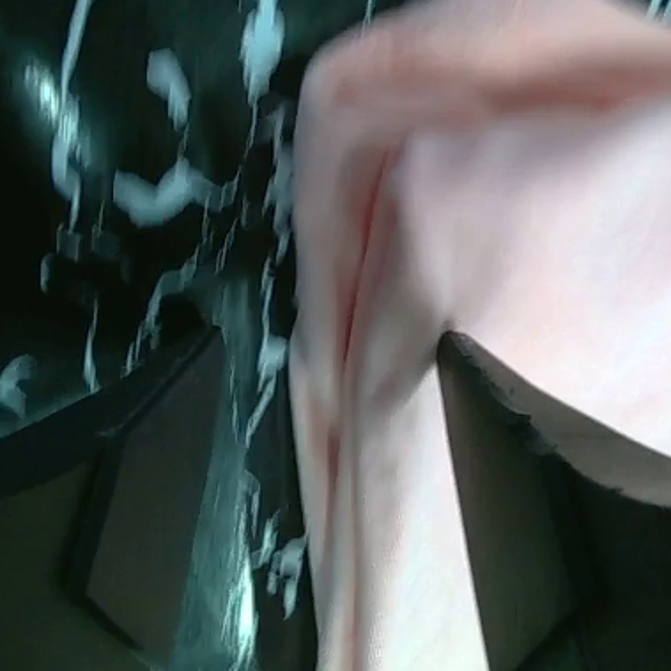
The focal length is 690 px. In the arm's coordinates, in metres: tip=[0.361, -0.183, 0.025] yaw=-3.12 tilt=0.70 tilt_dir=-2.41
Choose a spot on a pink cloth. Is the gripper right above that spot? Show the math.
Pink cloth: at (528, 154)
Where the gripper would land: (317, 344)
Gap right in the picture ≈ 0.039 m
Gap up in the picture ≈ 0.042 m
Picture right, in the arm's axes = (cos(yaw), sin(yaw)) = (cos(-3.12), sin(-3.12)) = (-1.000, -0.022)
Picture up, in the arm's axes = (-sin(yaw), cos(yaw)) = (0.022, -1.000)
Move = gap right × picture right + gap up × picture up = 0.039 × (-1.000, -0.022) + 0.042 × (0.022, -1.000) = (-0.038, -0.043) m
Goal = tip + move = (0.361, -0.183) + (-0.038, -0.043) = (0.323, -0.226) m
Distance to move = √((-0.038)² + (-0.043)²) = 0.057 m
Lined up (within 0.02 m)? 0.057 ≥ 0.02, so no
